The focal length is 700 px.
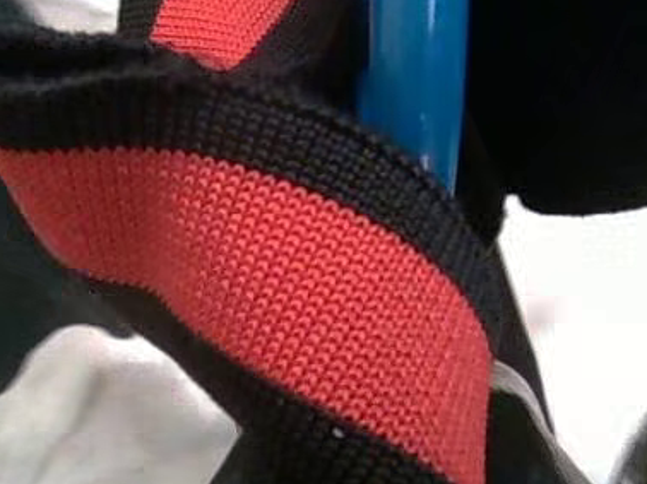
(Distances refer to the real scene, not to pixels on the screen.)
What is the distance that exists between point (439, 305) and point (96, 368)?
2.958ft

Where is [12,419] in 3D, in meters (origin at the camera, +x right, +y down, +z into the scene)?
(-0.399, 0.228, 0.859)

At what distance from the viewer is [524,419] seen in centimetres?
7.2

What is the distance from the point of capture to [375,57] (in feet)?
0.23

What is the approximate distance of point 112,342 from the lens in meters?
0.90

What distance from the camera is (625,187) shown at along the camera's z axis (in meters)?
0.10

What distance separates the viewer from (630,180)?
9.6 centimetres

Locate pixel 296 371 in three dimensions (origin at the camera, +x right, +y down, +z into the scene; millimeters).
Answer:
(-2, 10, 53)

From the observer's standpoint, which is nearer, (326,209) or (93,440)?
(326,209)

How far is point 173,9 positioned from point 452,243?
2.18 inches

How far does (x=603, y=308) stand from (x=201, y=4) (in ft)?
2.92

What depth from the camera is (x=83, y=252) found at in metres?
0.06

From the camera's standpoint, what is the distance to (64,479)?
81.9 cm

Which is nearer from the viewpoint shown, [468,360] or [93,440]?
[468,360]

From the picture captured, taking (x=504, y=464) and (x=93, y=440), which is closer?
(x=504, y=464)

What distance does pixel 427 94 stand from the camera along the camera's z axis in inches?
2.66

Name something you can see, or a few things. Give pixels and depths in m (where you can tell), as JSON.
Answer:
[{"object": "blue hanger", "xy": [415, 24]}, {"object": "red-striped collar", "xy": [273, 279], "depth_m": 0.053}]
